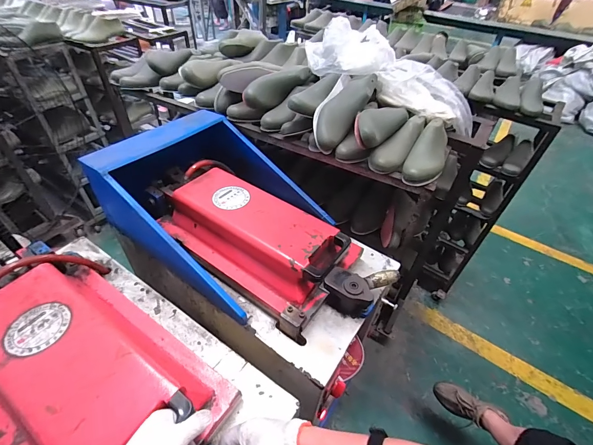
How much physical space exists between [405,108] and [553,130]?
0.661m

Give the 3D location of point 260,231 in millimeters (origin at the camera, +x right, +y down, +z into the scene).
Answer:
(-84, 21, 727)

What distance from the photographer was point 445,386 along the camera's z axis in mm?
1209

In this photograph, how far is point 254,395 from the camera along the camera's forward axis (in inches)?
23.40

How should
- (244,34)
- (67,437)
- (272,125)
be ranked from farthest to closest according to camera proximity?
1. (244,34)
2. (272,125)
3. (67,437)

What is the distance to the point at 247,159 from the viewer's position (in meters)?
0.975

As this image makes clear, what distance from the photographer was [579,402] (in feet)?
4.786

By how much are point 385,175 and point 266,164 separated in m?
0.348

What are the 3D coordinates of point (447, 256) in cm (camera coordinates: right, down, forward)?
(86.9, 19.6, 177.8)

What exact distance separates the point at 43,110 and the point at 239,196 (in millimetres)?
1359

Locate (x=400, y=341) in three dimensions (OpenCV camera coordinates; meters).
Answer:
(0.525, 0.599, 1.562)

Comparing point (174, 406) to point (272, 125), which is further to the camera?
point (272, 125)

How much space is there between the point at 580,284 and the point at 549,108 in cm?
146.0

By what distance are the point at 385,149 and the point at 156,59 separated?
0.835 meters

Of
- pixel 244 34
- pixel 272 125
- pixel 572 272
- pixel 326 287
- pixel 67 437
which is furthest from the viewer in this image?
pixel 572 272

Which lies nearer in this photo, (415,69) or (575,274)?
(415,69)

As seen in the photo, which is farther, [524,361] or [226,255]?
[524,361]

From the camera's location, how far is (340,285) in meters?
0.701

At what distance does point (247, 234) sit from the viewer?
2.376ft

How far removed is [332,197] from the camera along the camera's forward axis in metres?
1.089

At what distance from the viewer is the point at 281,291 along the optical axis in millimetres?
698

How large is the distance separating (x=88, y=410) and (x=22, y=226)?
68.87 inches

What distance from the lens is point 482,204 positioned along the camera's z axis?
145.9 centimetres
